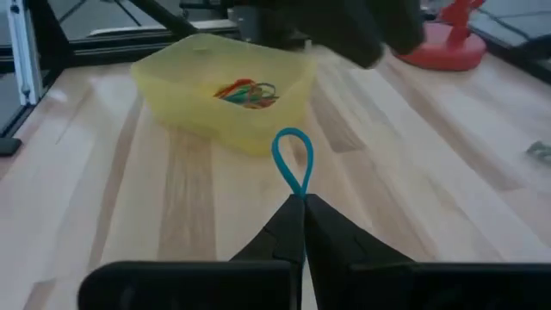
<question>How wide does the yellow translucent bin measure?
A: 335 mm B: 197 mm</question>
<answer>B</answer>
